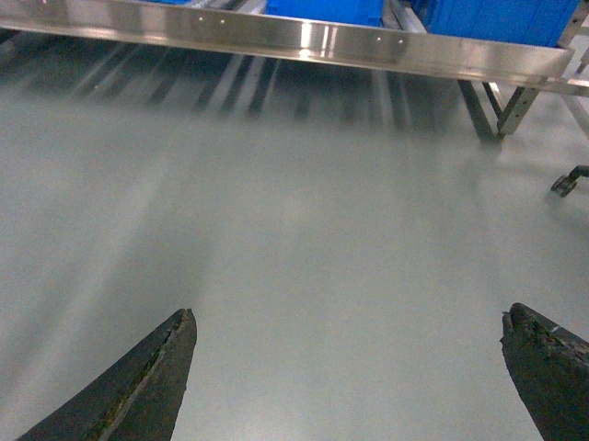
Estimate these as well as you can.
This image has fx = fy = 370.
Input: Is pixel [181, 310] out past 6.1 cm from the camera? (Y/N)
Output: Y
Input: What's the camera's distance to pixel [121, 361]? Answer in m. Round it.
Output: Somewhere near 0.08 m.
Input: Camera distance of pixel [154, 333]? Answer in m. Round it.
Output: It's 0.08 m away.
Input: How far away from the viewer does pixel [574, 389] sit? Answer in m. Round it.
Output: It's about 0.07 m away.
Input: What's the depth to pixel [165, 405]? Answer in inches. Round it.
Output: Its depth is about 3 in.
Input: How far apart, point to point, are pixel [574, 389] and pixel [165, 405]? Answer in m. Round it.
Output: That's roughly 0.09 m.
